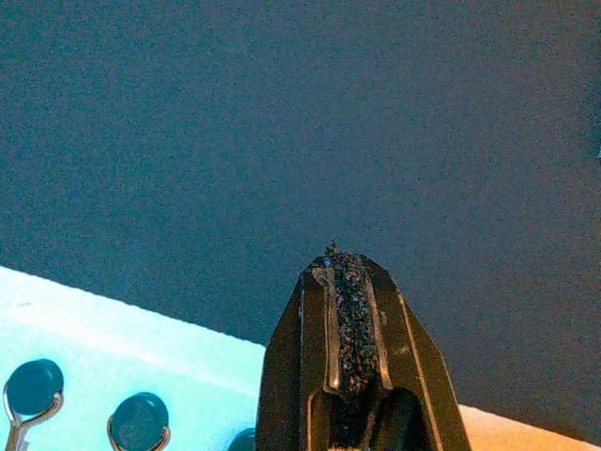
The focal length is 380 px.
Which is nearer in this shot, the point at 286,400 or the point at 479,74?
the point at 286,400

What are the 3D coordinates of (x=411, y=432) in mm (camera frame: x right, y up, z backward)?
(19, -36, -64)

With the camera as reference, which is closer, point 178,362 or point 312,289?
point 312,289

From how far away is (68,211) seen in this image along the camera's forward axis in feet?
0.536

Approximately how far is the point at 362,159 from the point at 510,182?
0.201 feet

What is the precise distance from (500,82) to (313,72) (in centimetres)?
8.1

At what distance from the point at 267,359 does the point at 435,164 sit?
0.118 meters

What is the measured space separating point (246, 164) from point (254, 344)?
0.243 feet

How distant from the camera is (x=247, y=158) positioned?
16.4 centimetres

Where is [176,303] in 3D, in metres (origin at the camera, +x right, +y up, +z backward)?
(-0.050, -0.033, -0.152)

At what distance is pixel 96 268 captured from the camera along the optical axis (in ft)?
0.515

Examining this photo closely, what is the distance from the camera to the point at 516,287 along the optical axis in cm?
14.8

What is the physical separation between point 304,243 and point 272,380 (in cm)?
9.0

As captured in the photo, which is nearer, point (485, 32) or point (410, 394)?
point (410, 394)

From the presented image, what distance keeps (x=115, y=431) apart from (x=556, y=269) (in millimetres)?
176

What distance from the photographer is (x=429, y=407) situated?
0.209 ft

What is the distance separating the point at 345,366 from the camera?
69mm

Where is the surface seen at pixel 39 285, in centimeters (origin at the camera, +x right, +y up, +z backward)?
(-10.7, -2.6, -15.5)

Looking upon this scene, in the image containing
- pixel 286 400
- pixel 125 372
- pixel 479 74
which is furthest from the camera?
pixel 479 74

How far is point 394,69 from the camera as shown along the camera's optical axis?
166 mm

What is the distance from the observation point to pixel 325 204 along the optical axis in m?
0.159

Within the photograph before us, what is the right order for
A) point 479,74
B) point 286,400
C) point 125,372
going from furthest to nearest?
point 479,74 > point 125,372 > point 286,400

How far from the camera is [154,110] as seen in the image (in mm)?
170
